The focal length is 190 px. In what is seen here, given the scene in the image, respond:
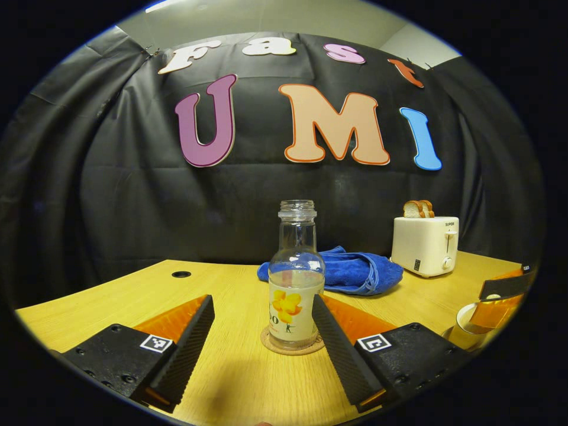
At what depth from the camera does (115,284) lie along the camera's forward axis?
271 millimetres

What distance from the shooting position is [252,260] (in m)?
0.529

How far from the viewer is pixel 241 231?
52.0cm

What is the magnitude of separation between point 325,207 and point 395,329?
47.0 centimetres

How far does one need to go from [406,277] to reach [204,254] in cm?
56.6

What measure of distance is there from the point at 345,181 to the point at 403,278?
33.9 centimetres

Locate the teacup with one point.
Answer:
(462,332)

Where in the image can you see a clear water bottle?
(296, 277)

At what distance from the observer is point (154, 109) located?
0.457 metres

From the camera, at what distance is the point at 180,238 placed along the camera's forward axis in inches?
20.09

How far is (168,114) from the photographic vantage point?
1.556ft

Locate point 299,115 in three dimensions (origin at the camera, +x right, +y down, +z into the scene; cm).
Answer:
(5.3, -33.0, 49.8)

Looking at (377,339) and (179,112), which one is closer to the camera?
(377,339)

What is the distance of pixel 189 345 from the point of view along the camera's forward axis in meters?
0.069

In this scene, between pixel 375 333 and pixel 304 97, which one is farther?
pixel 304 97

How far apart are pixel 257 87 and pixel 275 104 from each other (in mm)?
101

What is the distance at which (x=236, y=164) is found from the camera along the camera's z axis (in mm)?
503

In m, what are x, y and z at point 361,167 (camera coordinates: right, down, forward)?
(0.235, -0.154, 0.524)

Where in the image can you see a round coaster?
(292,346)
